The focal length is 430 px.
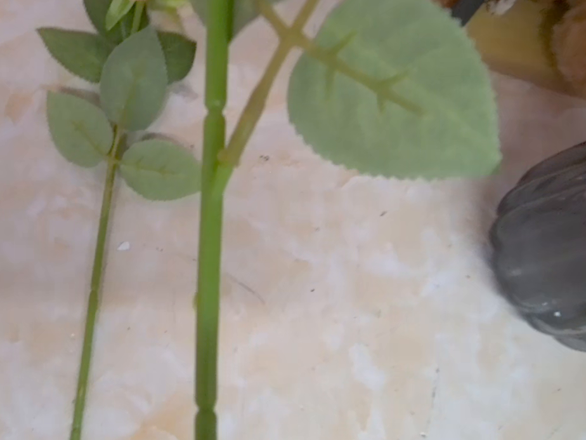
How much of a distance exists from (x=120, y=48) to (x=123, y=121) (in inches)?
1.67

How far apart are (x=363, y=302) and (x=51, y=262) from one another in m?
0.18

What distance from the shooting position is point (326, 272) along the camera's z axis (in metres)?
0.26

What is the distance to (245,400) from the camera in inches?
8.87

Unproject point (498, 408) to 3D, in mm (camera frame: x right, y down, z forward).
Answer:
(108, 97, 256)

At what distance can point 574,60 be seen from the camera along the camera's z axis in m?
0.30

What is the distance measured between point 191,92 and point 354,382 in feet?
0.63

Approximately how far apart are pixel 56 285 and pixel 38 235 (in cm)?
3.1

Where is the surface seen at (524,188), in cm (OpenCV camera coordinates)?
(12.1, -1.4, 26.7)

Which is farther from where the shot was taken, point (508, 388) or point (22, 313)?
point (508, 388)

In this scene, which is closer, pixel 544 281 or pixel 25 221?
pixel 25 221

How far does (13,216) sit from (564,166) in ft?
0.97

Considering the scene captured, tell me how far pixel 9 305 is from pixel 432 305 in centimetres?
24.1

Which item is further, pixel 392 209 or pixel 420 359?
pixel 392 209

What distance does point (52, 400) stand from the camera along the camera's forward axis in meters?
0.20

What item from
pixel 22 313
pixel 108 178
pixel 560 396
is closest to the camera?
pixel 22 313

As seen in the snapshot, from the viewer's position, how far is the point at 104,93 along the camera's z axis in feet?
0.79

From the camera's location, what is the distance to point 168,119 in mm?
265

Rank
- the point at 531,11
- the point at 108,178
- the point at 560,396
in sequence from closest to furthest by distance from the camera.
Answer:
1. the point at 108,178
2. the point at 560,396
3. the point at 531,11

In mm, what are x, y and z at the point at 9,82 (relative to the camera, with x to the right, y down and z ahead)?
(-181, -83, 248)

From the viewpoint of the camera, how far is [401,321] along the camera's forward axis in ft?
0.85

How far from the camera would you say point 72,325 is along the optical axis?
215mm

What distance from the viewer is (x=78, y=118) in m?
0.24
